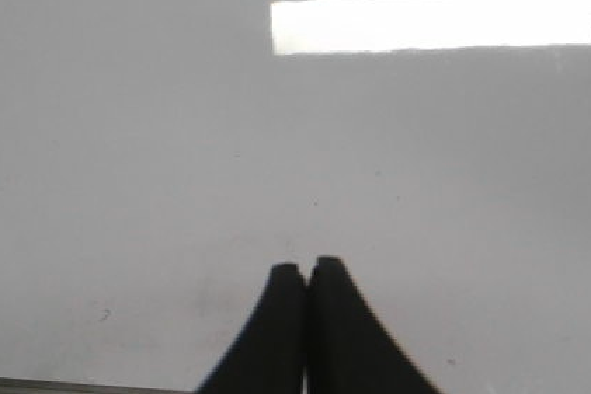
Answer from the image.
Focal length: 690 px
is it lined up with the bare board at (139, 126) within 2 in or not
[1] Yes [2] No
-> [2]
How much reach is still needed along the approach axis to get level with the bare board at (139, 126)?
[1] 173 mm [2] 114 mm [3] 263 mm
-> [1]
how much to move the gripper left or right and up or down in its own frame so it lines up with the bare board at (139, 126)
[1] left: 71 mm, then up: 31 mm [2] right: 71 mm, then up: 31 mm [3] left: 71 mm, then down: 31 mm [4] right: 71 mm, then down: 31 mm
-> [3]
